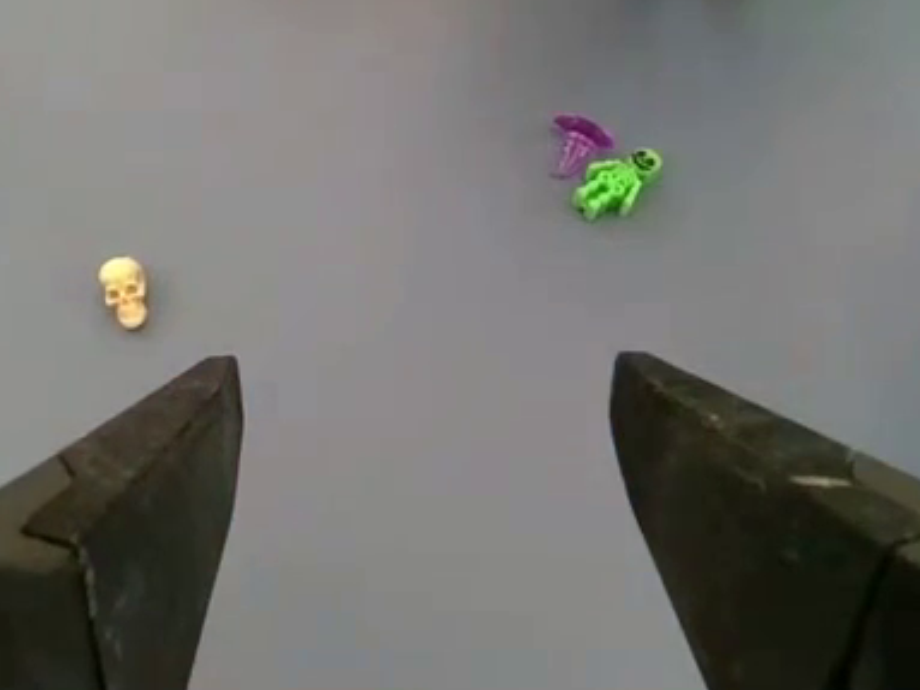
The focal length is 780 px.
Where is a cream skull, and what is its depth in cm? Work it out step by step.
Location: (121, 292)
Edges: (123, 256), (123, 328)
Span in the image = 328 - 256 = 72 px
Actual span ≈ 2.4 cm
Depth = focal length * actual span / span in the image = 780 * 2.4 / 72 = 26.0 cm
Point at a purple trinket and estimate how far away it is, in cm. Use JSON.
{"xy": [577, 140], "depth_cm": 29.0}
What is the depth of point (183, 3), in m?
0.33
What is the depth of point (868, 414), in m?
0.25
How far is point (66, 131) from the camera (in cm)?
30.2
